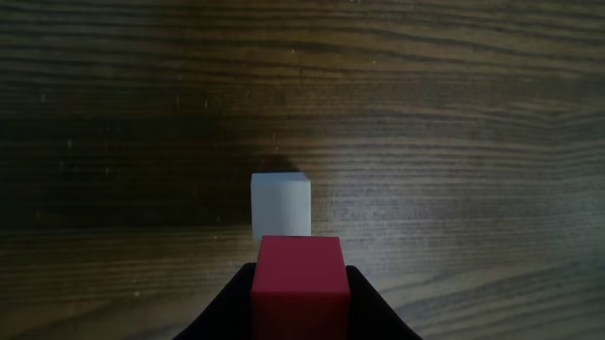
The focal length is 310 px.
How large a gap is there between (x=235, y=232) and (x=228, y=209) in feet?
0.043

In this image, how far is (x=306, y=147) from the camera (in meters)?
0.156

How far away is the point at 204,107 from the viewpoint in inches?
5.80

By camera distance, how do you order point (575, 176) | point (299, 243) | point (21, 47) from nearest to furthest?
point (299, 243) < point (21, 47) < point (575, 176)

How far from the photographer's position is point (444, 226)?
0.172 meters

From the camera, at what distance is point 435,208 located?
170mm

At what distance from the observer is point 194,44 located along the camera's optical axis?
144 mm

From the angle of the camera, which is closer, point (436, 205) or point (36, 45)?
point (36, 45)

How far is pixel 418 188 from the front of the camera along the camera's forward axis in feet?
0.549

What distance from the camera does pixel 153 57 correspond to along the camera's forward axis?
0.142 m

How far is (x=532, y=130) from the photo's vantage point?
172 mm

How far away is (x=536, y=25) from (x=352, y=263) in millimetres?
164

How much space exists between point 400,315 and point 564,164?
13.1 cm

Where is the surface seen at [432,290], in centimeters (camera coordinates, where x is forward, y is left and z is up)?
(17.7, -7.9, -7.0)

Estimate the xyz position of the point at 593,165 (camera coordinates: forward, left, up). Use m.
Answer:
(0.181, -0.177, 0.003)

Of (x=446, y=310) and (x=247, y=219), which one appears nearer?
(x=247, y=219)

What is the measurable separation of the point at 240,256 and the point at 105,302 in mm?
71
